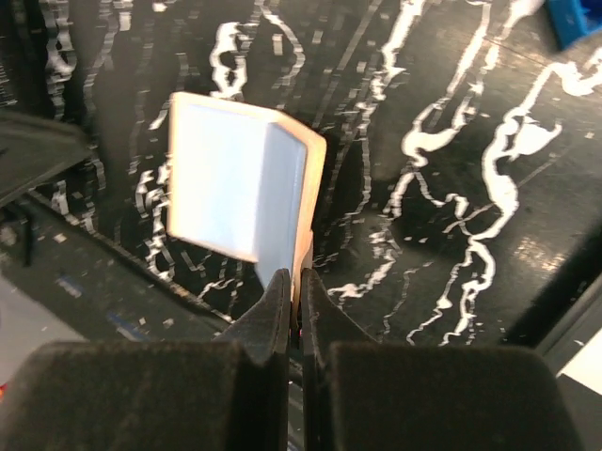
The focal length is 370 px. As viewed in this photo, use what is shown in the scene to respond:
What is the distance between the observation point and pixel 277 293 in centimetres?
11.2

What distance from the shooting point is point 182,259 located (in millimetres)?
294

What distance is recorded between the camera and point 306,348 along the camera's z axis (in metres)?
0.07

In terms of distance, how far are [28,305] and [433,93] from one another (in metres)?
0.48

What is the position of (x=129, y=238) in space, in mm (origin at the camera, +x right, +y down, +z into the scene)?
(-148, 8, 315)

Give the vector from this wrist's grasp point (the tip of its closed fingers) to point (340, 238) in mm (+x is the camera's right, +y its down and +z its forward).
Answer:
(25, -14, 80)

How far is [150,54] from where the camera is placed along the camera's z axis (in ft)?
0.82

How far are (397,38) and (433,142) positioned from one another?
0.180 ft

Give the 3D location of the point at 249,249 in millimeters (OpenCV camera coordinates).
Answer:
(-35, 14, 253)

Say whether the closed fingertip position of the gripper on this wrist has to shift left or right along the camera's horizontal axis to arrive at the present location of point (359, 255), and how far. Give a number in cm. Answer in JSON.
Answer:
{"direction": "right", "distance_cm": 3.7}

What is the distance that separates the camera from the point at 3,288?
443 mm

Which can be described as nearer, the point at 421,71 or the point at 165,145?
the point at 421,71

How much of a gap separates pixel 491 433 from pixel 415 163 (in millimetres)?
182

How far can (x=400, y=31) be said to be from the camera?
18.2cm

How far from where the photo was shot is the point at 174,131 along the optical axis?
9.74 inches

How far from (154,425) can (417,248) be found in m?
0.20

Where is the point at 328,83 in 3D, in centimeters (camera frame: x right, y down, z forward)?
(1.5, -8.2, 20.5)

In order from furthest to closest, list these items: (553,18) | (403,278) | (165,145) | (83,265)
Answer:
(83,265)
(165,145)
(403,278)
(553,18)

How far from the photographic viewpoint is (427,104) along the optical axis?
7.35 inches

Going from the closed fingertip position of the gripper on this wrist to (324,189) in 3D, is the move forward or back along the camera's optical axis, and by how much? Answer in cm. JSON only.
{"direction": "forward", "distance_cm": 7.5}

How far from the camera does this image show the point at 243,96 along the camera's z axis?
230 millimetres

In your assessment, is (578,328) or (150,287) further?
(150,287)

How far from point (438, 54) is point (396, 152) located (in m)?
0.05

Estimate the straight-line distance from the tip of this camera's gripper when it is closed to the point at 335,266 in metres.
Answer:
0.09

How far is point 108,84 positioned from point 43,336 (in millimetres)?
328

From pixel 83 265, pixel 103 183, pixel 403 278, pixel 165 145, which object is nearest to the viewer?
pixel 403 278

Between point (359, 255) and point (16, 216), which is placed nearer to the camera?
point (359, 255)
